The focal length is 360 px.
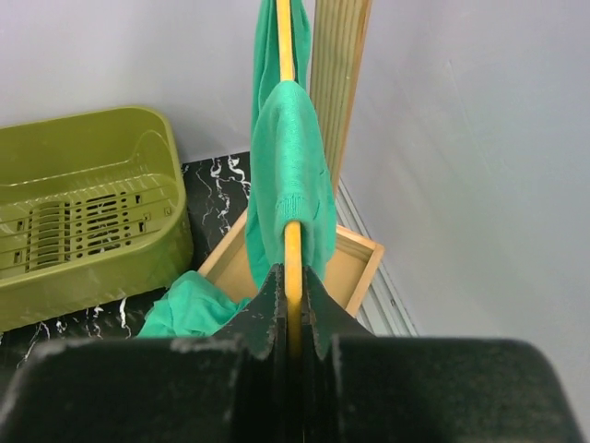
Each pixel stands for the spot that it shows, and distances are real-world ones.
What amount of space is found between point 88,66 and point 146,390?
641 mm

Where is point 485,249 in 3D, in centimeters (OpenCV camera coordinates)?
(21.8, 2.8, 41.9)

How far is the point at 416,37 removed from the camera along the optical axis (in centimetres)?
44.0

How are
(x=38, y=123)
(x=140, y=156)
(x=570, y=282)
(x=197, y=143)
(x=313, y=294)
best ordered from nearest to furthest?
(x=313, y=294) < (x=570, y=282) < (x=38, y=123) < (x=140, y=156) < (x=197, y=143)

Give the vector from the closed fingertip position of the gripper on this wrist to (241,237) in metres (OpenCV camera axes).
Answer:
(-0.095, 0.001, 0.469)

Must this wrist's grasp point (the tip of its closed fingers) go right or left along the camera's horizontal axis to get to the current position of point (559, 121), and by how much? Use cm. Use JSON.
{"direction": "right", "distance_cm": 22.1}

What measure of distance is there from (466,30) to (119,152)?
56.2 centimetres

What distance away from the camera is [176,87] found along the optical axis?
612 millimetres

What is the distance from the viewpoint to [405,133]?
1.682ft

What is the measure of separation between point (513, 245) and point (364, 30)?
10.37 inches

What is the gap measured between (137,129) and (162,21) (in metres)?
0.175

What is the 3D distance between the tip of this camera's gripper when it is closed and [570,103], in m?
0.287

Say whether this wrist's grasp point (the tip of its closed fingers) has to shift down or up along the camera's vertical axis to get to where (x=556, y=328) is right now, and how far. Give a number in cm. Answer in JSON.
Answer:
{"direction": "down", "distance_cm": 8.2}

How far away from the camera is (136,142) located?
0.625 meters

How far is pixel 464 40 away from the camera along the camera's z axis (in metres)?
0.371

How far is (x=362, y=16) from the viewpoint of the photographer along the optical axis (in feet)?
0.965

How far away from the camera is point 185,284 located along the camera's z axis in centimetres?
49.0

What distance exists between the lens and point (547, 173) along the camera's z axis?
1.056ft

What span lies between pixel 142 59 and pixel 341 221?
0.434 metres

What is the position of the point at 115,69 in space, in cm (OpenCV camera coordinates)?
(-28.4, -24.1, 55.4)

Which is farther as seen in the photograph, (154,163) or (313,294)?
(154,163)

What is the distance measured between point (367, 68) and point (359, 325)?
0.562 m

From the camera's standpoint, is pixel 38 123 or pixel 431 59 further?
pixel 38 123

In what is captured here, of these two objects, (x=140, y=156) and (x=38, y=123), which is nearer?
(x=38, y=123)

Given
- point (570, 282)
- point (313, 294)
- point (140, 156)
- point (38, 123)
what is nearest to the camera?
point (313, 294)

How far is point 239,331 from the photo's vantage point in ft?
0.267

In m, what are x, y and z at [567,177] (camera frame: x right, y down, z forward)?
(0.230, -0.041, 0.306)
